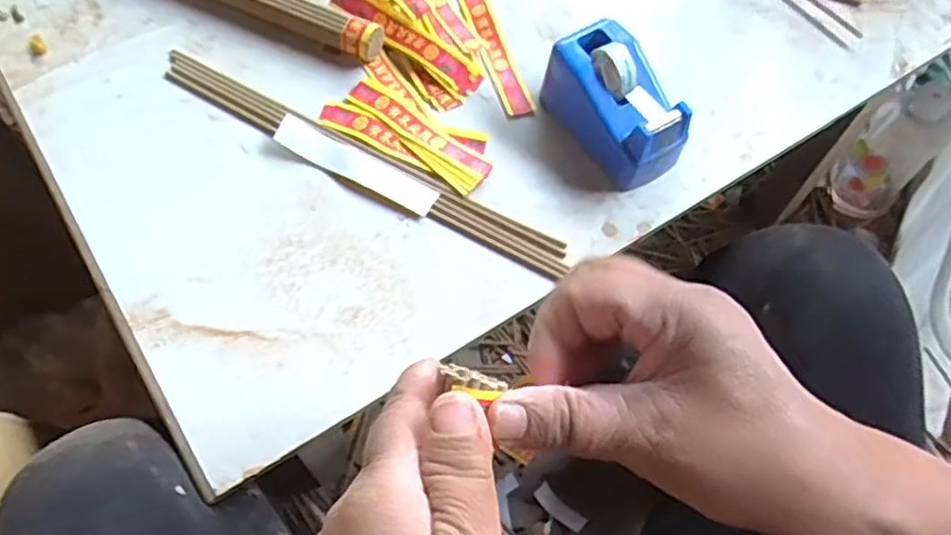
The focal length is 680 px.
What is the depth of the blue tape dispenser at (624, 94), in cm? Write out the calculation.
Edges: (558, 40), (673, 165)
Actual span ~ 11.2 cm
Apparent span = sqrt((673 - 558)**2 + (165 - 40)**2) = 170 px
Distance from the camera = focal length * actual span / apparent span = 680 * 11.2 / 170 = 44.8 cm
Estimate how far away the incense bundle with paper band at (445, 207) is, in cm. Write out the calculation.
Edges: (168, 65), (570, 269)
Actual span ~ 30.2 cm
Apparent span = sqrt((570 - 168)**2 + (269 - 65)**2) = 451 px
Distance from the camera = focal length * actual span / apparent span = 680 * 30.2 / 451 = 45.5 cm
